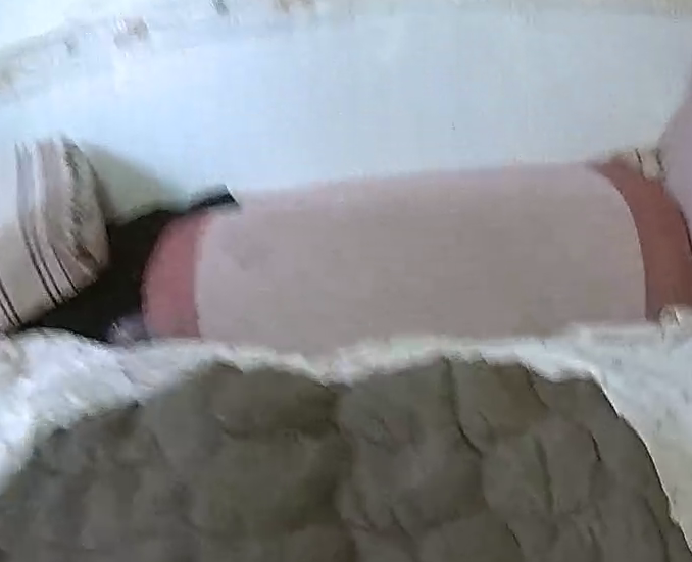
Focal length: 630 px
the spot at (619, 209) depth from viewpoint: 0.864 m
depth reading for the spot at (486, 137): 1.087 m
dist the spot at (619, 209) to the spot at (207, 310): 0.612 m
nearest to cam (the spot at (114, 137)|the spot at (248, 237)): the spot at (248, 237)
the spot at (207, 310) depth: 0.874 m
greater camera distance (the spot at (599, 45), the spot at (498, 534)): the spot at (599, 45)
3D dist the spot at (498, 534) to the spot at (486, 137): 0.867 m
